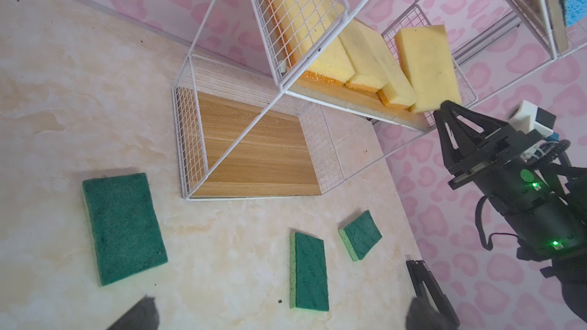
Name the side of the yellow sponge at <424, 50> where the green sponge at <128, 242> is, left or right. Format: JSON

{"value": "left"}

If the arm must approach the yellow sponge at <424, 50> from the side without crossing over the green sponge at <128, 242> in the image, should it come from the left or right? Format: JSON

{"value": "right"}

